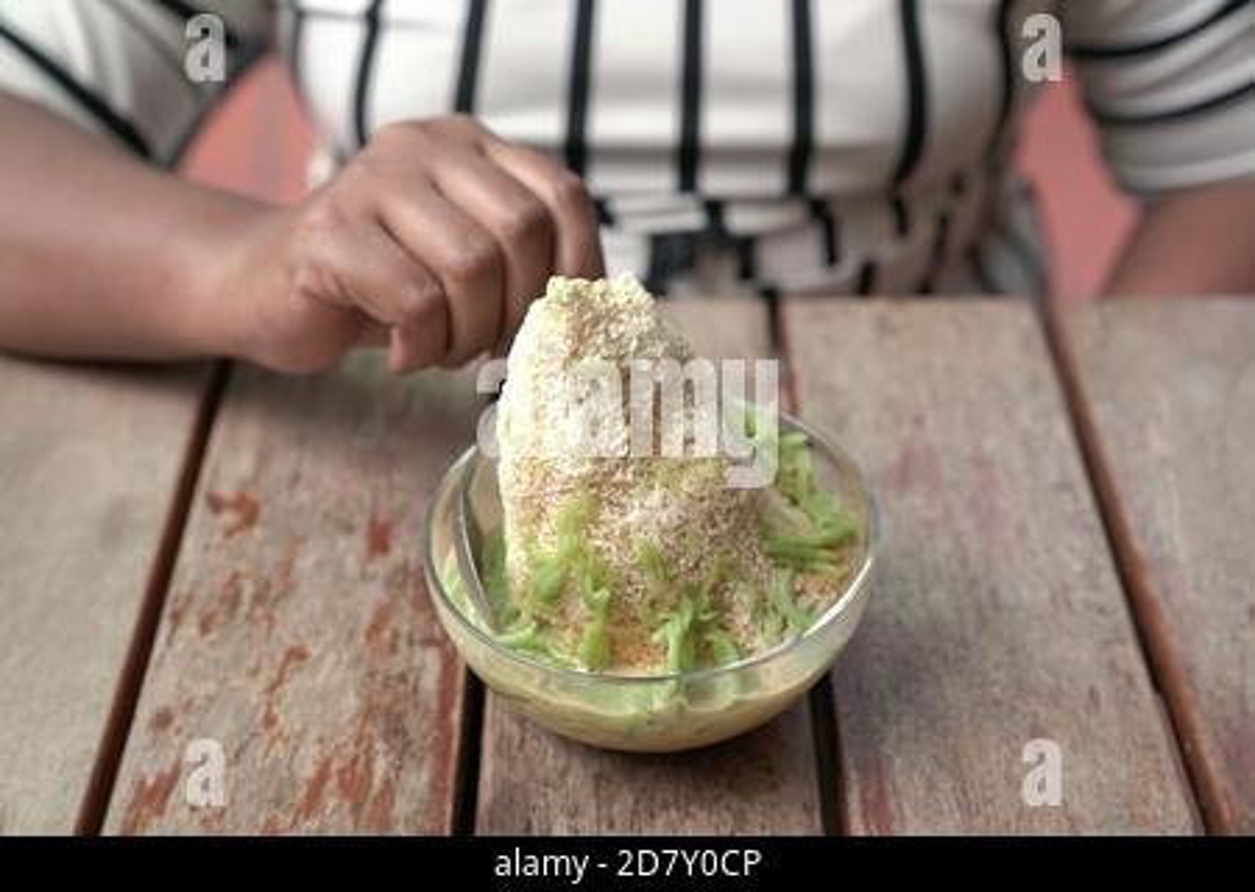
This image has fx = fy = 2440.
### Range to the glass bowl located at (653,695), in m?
0.684 metres.

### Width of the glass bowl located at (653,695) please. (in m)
0.114 metres.

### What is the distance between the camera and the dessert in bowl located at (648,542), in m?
0.696 metres.

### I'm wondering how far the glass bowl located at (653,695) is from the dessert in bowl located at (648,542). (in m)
0.044 metres.

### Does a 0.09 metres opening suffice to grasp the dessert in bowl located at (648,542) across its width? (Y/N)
N.

